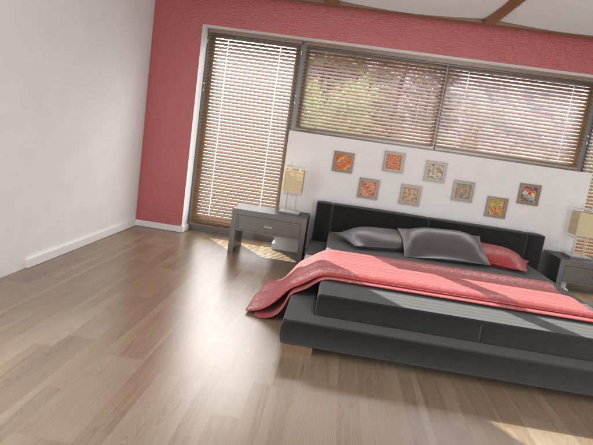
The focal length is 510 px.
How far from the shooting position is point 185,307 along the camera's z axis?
324cm

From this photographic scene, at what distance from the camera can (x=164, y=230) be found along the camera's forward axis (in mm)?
5363

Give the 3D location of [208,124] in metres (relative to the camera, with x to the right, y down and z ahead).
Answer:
(-0.92, -1.03, 5.37)

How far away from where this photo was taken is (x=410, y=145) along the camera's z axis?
5203mm

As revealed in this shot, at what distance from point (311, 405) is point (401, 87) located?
3.77 metres

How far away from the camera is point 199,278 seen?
3881 mm

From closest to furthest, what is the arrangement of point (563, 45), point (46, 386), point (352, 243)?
point (46, 386), point (352, 243), point (563, 45)

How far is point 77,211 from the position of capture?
417 centimetres

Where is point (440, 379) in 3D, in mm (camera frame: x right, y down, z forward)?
(772, 836, 2742)

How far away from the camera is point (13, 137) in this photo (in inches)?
127

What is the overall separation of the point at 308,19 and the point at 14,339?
12.5 feet

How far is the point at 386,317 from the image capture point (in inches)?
113

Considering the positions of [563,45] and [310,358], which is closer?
[310,358]

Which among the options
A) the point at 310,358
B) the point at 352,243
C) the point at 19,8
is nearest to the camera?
the point at 310,358

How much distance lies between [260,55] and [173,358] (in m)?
3.64

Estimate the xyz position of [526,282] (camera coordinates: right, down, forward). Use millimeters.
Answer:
(1682, 439, 3763)

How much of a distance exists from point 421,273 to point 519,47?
2.67m

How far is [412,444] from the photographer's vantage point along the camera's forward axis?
2.09m

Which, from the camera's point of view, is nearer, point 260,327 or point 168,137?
point 260,327

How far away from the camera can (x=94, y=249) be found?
14.0 ft

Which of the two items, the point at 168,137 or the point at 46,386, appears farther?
the point at 168,137

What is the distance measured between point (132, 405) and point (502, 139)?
4.38 metres

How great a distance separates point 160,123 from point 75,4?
1.67m
